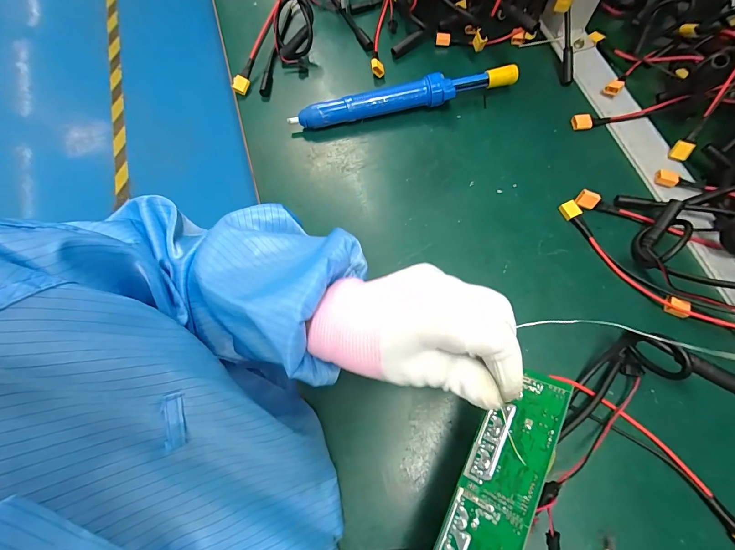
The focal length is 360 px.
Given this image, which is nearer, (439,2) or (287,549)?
(287,549)

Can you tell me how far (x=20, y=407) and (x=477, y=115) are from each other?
45.7cm

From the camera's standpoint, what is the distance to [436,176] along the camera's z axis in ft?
1.286

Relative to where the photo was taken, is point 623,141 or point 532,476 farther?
point 623,141

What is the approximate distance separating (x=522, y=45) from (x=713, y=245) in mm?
320

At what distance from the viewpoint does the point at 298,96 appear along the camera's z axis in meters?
0.449

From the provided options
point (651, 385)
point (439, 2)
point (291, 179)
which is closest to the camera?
point (651, 385)

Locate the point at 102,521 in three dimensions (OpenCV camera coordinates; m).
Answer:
(-0.125, 0.117, 0.169)

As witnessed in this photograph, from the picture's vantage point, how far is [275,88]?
446mm

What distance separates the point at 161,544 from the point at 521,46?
0.598m

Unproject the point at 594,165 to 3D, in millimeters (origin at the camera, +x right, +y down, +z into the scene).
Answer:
(246, -119, 387)

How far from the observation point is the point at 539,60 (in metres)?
0.458

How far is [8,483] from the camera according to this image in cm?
14.5

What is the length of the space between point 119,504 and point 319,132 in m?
0.379

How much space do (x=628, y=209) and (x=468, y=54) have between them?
27.1 cm

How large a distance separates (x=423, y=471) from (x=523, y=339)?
0.145 meters

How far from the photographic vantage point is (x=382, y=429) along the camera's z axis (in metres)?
0.310

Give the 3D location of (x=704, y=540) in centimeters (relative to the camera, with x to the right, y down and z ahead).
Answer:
(25.6, 20.2, 27.2)

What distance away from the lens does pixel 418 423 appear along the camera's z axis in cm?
30.7

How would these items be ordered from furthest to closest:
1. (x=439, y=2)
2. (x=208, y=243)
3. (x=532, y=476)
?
(x=439, y=2), (x=208, y=243), (x=532, y=476)

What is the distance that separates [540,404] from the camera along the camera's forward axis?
0.232 meters

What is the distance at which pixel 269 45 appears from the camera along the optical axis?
0.450 m

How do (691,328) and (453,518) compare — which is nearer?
(453,518)
